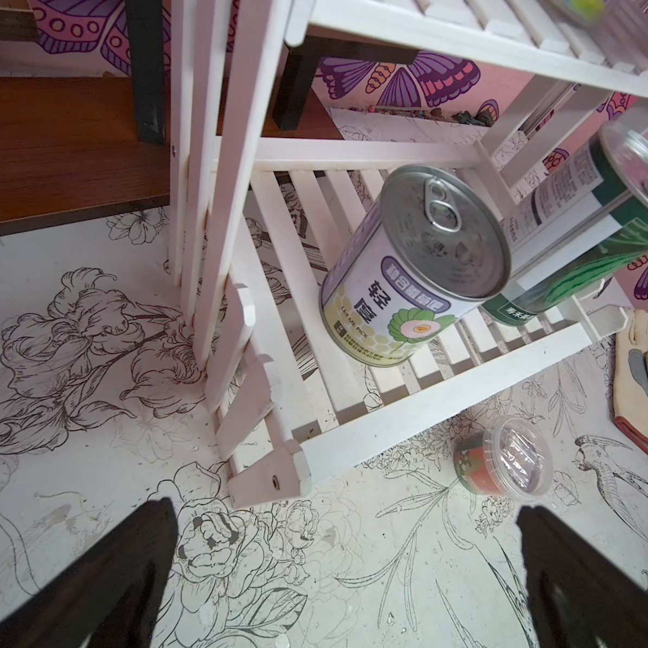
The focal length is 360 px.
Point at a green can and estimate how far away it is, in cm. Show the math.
Position in the image: (614, 203)
Opposite edges: (535, 189), (609, 275)
Size in the image = sqrt((609 - 535)^2 + (275 - 189)^2) = 113 px
Physical size: about 6.7 cm
Distance from the camera = focal length * physical size / size in the image = 360 * 6.7 / 113 = 21.3 cm
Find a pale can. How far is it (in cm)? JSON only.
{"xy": [426, 257], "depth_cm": 16.3}
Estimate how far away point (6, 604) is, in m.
0.21
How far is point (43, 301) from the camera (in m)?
0.28
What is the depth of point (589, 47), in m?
0.16
